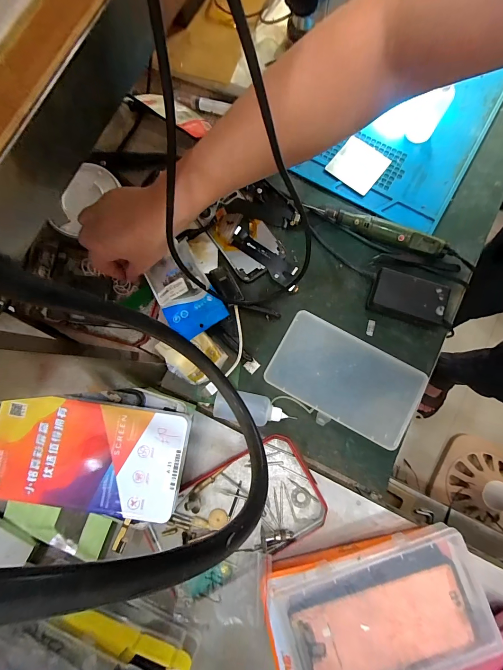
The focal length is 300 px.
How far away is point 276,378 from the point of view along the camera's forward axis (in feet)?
1.150

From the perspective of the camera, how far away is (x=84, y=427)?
29.6cm

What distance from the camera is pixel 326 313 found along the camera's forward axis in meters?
0.378

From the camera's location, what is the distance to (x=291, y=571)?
0.958 ft

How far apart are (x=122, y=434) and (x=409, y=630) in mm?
325

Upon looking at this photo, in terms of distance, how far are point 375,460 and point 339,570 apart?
0.118m

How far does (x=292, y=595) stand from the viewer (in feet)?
0.892

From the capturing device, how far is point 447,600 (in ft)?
0.858

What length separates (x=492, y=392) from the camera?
1.994 feet

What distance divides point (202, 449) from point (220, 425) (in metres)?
0.034

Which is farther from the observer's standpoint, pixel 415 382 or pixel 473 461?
pixel 473 461

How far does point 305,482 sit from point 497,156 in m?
0.496

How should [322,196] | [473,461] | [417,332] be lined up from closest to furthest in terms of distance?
[417,332]
[322,196]
[473,461]

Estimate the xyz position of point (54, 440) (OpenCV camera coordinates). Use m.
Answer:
(-0.185, 0.100, 0.294)

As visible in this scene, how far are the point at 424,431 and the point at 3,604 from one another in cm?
121.9

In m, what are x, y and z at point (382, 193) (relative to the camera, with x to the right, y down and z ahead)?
(0.181, -0.192, 0.392)

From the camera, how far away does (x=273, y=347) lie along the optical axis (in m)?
0.374

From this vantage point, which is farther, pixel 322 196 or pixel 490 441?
pixel 490 441

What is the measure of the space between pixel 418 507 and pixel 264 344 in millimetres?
456

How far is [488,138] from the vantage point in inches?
15.24

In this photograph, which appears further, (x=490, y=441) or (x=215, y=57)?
(x=490, y=441)

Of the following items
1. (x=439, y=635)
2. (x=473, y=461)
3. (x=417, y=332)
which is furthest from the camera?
(x=473, y=461)

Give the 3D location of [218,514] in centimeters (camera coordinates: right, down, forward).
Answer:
(-3.4, 19.5, 32.3)
